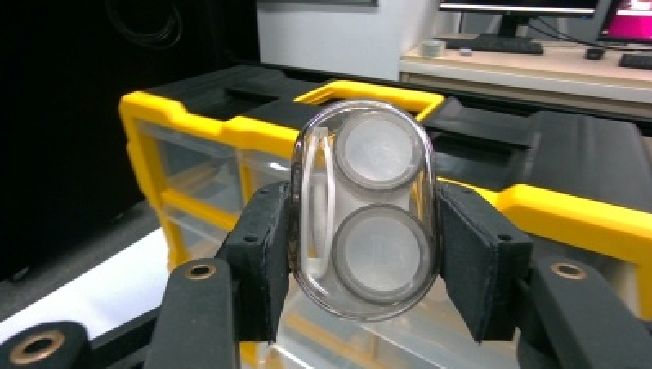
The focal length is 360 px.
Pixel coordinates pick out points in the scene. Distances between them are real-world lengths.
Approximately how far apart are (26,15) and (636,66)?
1.960 metres

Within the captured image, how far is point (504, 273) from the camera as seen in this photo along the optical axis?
0.068 m

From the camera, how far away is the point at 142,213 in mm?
1769

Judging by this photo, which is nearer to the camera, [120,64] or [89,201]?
[120,64]

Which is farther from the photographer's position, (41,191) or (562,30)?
(562,30)

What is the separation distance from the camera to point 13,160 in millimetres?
1240

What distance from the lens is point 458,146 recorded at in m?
0.234

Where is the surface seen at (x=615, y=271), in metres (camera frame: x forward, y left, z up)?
(0.152, -0.127, -0.039)

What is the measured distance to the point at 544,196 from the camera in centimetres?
16.3

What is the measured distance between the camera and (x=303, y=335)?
337 mm

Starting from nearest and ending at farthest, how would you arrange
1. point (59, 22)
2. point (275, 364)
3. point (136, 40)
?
point (275, 364), point (59, 22), point (136, 40)

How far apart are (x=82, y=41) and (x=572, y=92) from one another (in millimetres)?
1655

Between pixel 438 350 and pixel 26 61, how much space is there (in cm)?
150.5

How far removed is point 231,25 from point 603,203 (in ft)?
4.502

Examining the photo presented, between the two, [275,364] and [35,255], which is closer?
[275,364]

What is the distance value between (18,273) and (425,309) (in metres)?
1.720

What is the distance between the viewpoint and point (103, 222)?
1589mm

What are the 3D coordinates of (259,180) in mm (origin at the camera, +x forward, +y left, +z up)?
(275, 51, 3)

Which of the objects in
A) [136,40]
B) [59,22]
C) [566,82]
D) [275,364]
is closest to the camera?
[275,364]

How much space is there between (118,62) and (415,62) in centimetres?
112.3

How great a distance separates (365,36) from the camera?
4.468 feet

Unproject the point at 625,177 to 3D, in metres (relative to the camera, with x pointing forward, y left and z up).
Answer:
(0.178, -0.153, 0.004)

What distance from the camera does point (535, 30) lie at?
1.492 metres
